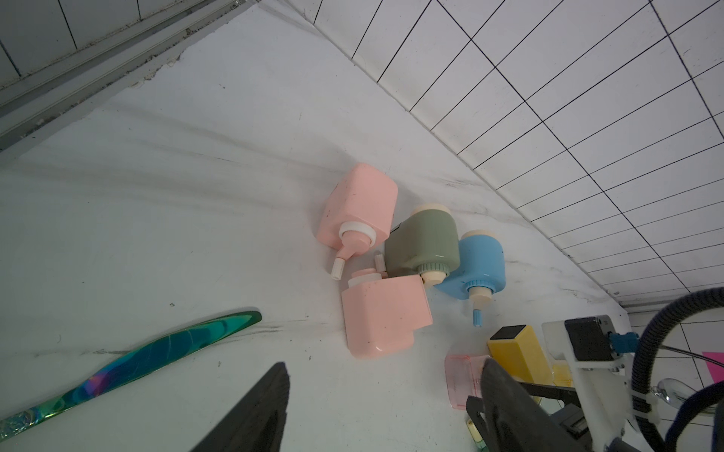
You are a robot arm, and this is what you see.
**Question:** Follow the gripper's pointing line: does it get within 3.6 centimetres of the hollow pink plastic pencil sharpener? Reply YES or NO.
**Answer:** NO

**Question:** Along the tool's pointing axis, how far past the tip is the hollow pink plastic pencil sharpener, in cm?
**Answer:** Around 11 centimetres

